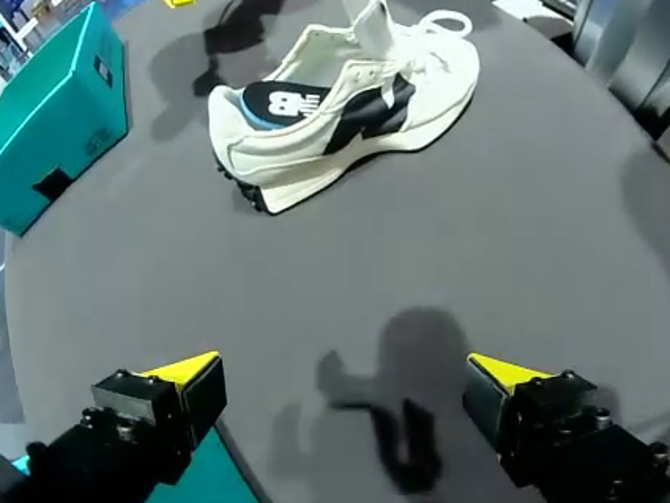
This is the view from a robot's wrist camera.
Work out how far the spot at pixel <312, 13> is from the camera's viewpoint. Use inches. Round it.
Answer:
17
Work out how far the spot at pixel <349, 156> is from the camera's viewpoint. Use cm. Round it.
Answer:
30
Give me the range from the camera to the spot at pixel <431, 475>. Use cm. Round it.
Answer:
22
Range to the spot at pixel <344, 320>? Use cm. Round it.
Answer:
28
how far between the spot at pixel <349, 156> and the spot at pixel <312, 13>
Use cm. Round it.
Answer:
32
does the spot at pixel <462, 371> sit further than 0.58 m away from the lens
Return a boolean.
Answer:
false
